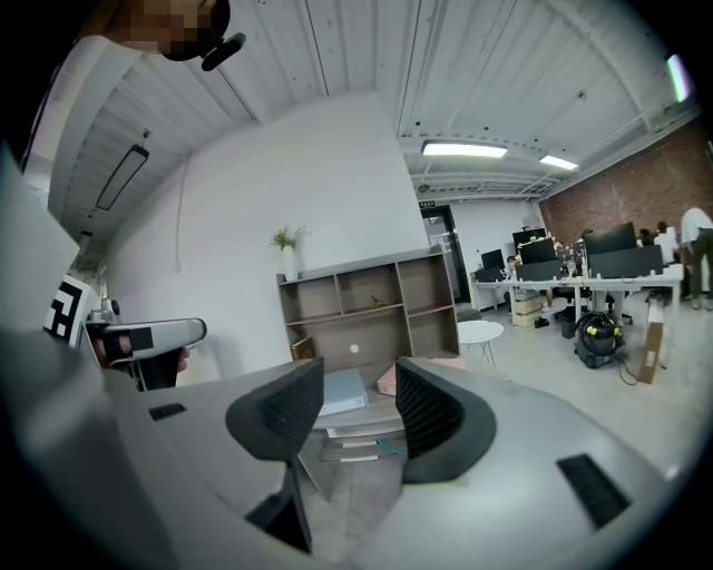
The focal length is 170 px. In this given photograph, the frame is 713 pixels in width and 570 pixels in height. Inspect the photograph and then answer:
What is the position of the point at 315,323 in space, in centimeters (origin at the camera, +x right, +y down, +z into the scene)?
(-26.0, 25.6, 94.6)

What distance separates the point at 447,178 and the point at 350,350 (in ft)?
10.54

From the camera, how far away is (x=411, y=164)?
88.85 inches

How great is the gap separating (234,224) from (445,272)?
1406 millimetres

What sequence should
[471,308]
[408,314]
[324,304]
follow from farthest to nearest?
[471,308] → [324,304] → [408,314]

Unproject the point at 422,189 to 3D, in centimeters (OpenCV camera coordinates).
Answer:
(102.6, -148.1, 248.2)

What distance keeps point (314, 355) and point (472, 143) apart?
254.1cm

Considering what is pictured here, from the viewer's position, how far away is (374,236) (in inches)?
38.08

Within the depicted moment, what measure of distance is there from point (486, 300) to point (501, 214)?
2304 millimetres

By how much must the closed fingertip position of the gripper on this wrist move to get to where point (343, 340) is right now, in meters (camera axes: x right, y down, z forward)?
(-0.090, 0.298, 0.833)

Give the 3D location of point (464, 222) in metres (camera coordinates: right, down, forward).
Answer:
(2.486, -1.384, 3.549)

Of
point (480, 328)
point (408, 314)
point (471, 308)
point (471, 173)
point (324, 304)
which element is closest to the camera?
point (408, 314)

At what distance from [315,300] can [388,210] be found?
687 mm

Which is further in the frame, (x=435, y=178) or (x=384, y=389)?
(x=435, y=178)

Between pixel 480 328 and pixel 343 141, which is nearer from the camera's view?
pixel 343 141

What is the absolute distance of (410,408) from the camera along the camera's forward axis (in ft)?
0.25

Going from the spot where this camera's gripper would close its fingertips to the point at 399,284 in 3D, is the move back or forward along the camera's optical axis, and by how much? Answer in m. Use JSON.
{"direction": "forward", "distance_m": 0.709}

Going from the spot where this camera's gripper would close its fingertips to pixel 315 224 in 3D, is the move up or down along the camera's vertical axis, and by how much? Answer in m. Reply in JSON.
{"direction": "up", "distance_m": 0.393}

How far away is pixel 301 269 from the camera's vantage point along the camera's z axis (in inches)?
38.57

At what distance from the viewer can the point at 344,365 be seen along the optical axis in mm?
933

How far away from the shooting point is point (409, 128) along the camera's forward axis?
1600mm

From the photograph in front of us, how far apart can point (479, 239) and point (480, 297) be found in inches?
54.55

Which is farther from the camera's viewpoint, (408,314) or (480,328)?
(480,328)

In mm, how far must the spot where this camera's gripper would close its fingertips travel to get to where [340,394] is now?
648

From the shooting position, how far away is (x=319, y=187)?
99.2cm

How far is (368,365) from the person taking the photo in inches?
36.02

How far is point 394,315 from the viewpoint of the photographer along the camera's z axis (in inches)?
36.70
